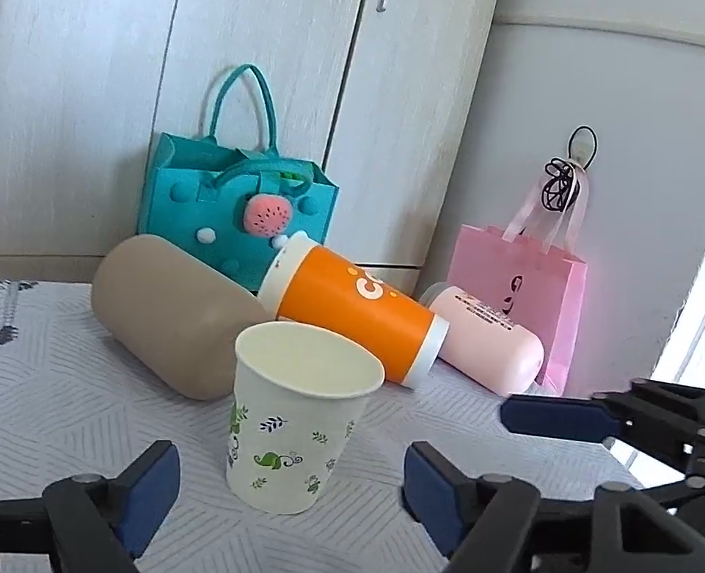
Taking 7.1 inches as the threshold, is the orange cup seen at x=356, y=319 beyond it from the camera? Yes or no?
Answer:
Yes
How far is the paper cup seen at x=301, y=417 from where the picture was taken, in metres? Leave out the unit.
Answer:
0.229
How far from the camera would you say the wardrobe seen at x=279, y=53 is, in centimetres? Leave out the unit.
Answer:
93.0
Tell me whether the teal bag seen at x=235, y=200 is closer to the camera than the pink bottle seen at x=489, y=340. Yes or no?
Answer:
No
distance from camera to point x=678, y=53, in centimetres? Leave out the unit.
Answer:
76.9
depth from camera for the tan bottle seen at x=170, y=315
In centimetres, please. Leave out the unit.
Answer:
30.1
